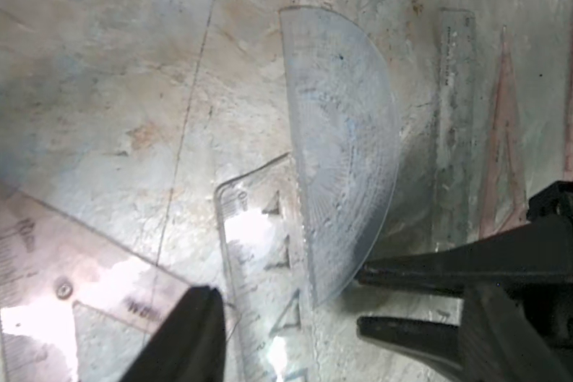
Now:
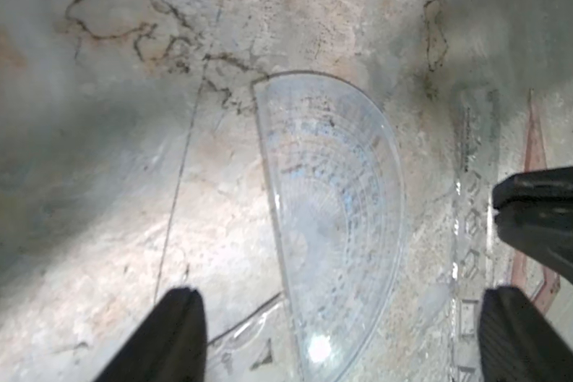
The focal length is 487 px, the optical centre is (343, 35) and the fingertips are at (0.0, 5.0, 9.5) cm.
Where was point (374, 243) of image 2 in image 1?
[367, 131]
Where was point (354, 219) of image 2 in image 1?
[350, 104]
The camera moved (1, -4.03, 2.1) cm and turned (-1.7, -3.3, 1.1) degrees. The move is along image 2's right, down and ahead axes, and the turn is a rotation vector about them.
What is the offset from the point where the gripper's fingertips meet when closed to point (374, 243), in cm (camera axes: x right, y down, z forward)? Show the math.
Same point in image 1: (367, 131)
Lens distortion: small
Without the rotation = (367, 131) rotated by (1.7, 3.3, -1.1) degrees = (397, 116)
Shift in y = 116 − 243 = -127 px
Pixels from centre = 116 − 35 = 81 px
Depth = (focal length × move down − pixels from centre × move ahead) ÷ shift = (487 × (-4.03) − 81 × 2.1) ÷ (-127) = (-1962.61 − 170.1) ÷ (-127) = -2132.71 ÷ (-127) = 16.8 cm
Right of the camera ≈ 1.1 cm
Down from the camera ≈ 6.7 cm
Offset = (right, down, depth) − fingertips = (1.1, 6.7, 16.8) − (0.0, 5.0, 9.5) = (1.1, 1.7, 7.3) cm
Would the fingertips close on that exact spot? no
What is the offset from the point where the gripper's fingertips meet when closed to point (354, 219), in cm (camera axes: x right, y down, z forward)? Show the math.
Same point in image 1: (350, 104)
Lens distortion: small
Without the rotation = (350, 104) rotated by (1.7, 3.3, -1.1) degrees = (379, 89)
Shift in y = 89 − 219 = -130 px
Pixels from centre = 89 − 35 = 54 px
Depth = (focal length × move down − pixels from centre × move ahead) ÷ shift = (487 × (-4.03) − 54 × 2.1) ÷ (-130) = (-1962.61 − 113.4) ÷ (-130) = -2076.01 ÷ (-130) = 16.0 cm
Right of the camera ≈ 0.4 cm
Down from the camera ≈ 5.6 cm
Offset = (right, down, depth) − fingertips = (0.4, 5.6, 16.0) − (0.0, 5.0, 9.5) = (0.4, 0.6, 6.5) cm
Would the fingertips close on that exact spot? no
